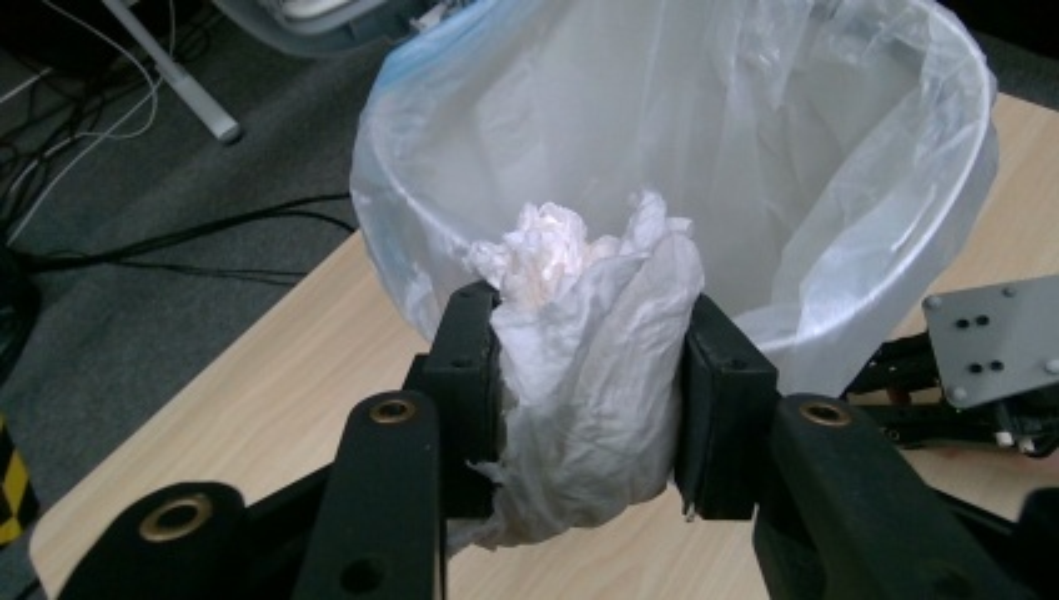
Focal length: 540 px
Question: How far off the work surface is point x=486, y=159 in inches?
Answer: approximately 6.9 inches

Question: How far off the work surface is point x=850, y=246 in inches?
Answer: approximately 9.2 inches

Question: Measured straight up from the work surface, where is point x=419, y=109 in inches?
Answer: approximately 9.3 inches

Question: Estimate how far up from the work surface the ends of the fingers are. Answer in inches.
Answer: approximately 11.2 inches

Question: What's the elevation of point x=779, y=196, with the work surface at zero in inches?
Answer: approximately 5.6 inches

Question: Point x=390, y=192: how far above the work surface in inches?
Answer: approximately 9.5 inches

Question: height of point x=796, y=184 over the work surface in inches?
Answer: approximately 6.0 inches

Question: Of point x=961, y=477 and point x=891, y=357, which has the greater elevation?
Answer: point x=891, y=357

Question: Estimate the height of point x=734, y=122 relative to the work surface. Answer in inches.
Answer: approximately 7.1 inches

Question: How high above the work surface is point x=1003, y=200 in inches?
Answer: approximately 0.0 inches

